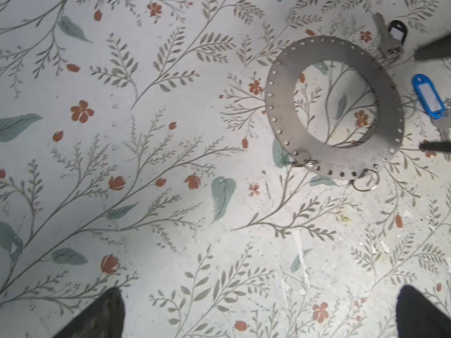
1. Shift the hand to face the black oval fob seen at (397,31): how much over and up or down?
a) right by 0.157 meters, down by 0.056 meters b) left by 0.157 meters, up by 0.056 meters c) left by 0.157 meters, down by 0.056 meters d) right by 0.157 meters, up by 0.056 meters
d) right by 0.157 meters, up by 0.056 meters
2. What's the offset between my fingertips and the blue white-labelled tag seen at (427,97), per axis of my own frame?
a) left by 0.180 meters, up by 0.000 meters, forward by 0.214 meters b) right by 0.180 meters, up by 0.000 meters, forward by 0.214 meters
b) right by 0.180 meters, up by 0.000 meters, forward by 0.214 meters
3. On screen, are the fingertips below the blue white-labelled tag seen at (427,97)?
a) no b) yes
b) yes
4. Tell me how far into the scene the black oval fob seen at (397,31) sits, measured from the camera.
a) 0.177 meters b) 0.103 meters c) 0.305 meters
c) 0.305 meters
